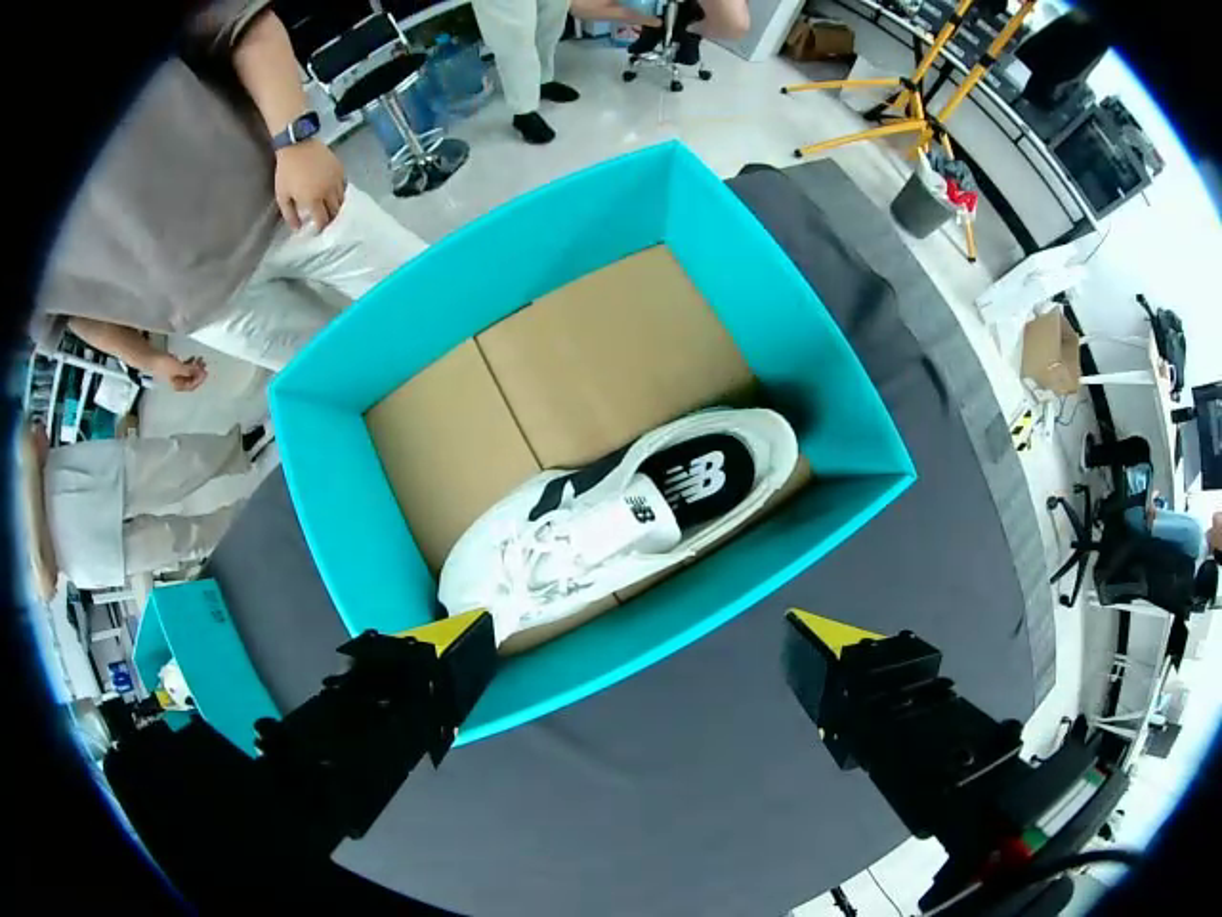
Determine the physical width of the shoe near [575, 535].
[A] 1.9 inches [B] 3.4 inches
B

Let me know the depth of the teal shoebox near [646, 199].
[A] 11.1 inches [B] 7.4 inches
A

Guess how far the shoe near [575, 535] is from the lens.
[A] 10.0 inches [B] 40.3 inches [C] 5.0 inches [D] 20.1 inches
A

